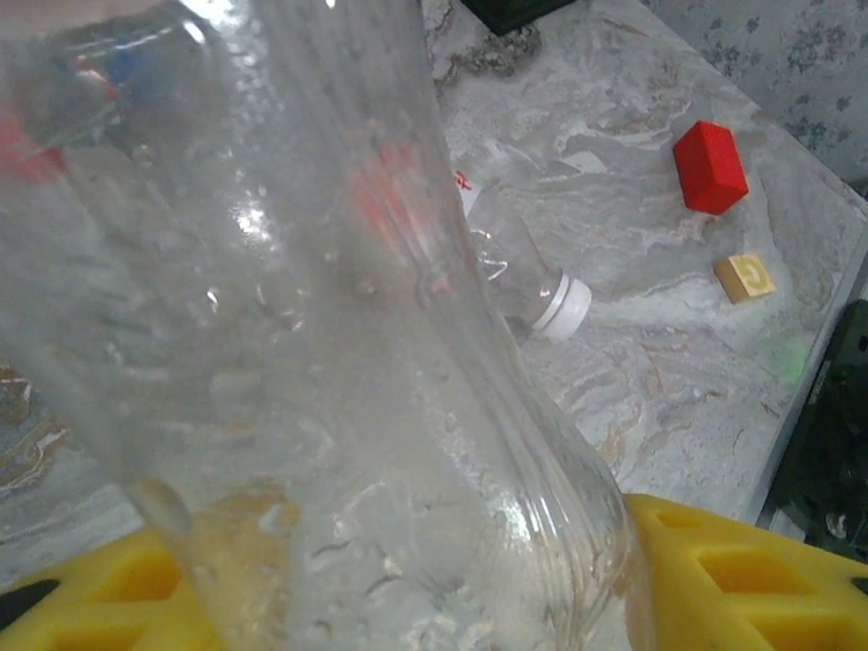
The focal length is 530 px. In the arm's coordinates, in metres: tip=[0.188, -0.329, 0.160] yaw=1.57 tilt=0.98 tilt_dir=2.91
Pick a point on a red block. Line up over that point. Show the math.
Red block: pixel (708, 166)
Where the gripper would land: (332, 575)
Offset right in the image ≈ 0.229 m
Offset up in the image ≈ 0.263 m
Image right, in the arm's axes = (cos(yaw), sin(yaw)) = (cos(1.57), sin(1.57)) = (0.001, 1.000)
Image up, in the arm's axes = (-sin(yaw), cos(yaw)) = (-1.000, 0.001)
Move = offset right × image right + offset up × image up = 0.229 × (0.001, 1.000) + 0.263 × (-1.000, 0.001) = (-0.263, 0.229) m
New position = tip + move = (0.188, -0.329) + (-0.263, 0.229) = (-0.075, -0.100) m
Length of the move = √((-0.263)² + 0.229²) = 0.349 m
Lined up to begin with (within 0.02 m)? 0.349 ≥ 0.02, so no
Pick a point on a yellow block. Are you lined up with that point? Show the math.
Yellow block: pixel (745, 278)
Where the gripper would land: (332, 575)
Offset right in the image ≈ 0.250 m
Offset up in the image ≈ 0.183 m
Image right, in the arm's axes = (cos(yaw), sin(yaw)) = (cos(1.57), sin(1.57)) = (0.001, 1.000)
Image up, in the arm's axes = (-sin(yaw), cos(yaw)) = (-1.000, 0.001)
Move = offset right × image right + offset up × image up = 0.250 × (0.001, 1.000) + 0.183 × (-1.000, 0.001) = (-0.183, 0.250) m
New position = tip + move = (0.188, -0.329) + (-0.183, 0.250) = (0.005, -0.079) m
Length of the move = √((-0.183)² + 0.250²) = 0.310 m
Lined up (within 0.02 m)? 0.310 ≥ 0.02, so no
